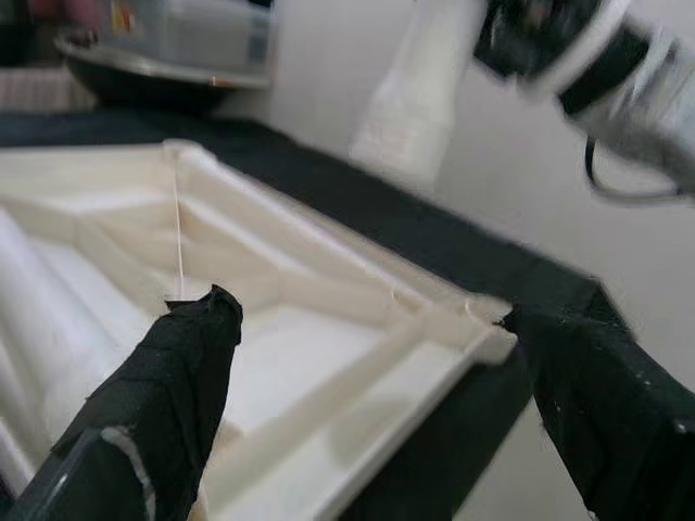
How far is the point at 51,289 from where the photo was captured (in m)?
0.25

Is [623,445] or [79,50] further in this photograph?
[79,50]

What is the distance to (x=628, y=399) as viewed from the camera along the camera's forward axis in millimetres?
67

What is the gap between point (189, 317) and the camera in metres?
0.09

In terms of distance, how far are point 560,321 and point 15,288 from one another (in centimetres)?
28.4

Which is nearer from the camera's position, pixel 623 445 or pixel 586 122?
pixel 623 445

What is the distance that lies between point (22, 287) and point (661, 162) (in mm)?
373

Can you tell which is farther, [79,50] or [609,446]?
[79,50]

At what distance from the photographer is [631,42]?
0.23 meters

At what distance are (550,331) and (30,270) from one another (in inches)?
11.44

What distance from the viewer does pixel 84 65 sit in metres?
0.84

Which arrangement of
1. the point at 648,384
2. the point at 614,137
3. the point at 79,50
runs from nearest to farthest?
the point at 648,384, the point at 614,137, the point at 79,50

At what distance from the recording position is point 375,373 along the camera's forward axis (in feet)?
1.01

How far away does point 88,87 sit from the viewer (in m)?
0.88

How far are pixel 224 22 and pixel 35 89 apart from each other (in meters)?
0.47

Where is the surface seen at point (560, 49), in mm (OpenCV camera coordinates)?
(109, -111, 229)

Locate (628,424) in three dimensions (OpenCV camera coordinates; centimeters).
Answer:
(4.2, 2.5, 6.7)

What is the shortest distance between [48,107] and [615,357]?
123.5cm

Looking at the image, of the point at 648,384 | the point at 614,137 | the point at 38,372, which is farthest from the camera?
the point at 614,137

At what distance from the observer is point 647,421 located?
63mm

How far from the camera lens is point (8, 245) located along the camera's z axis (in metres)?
0.28

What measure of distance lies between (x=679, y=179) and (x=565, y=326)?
9.20 inches

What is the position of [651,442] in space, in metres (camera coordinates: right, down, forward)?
(0.043, 0.026, 0.063)
